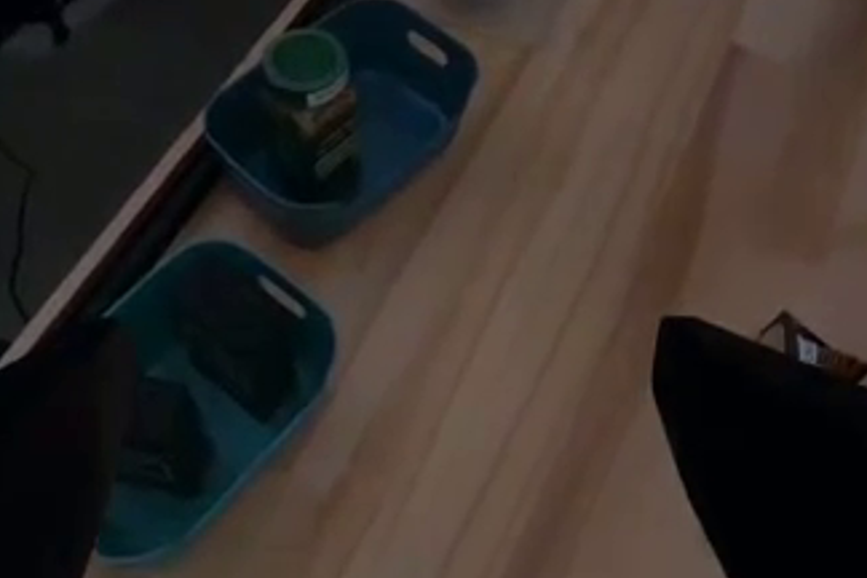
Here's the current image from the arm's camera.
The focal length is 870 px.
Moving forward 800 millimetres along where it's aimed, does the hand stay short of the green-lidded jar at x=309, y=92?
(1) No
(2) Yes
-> 1
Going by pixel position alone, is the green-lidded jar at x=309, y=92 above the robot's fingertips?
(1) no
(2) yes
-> 2
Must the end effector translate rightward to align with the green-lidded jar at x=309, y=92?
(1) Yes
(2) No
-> 2
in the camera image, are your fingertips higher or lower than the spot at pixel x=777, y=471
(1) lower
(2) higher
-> 2
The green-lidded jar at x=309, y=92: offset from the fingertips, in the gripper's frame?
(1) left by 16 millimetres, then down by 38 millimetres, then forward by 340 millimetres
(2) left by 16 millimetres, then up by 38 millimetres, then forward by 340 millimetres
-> 1
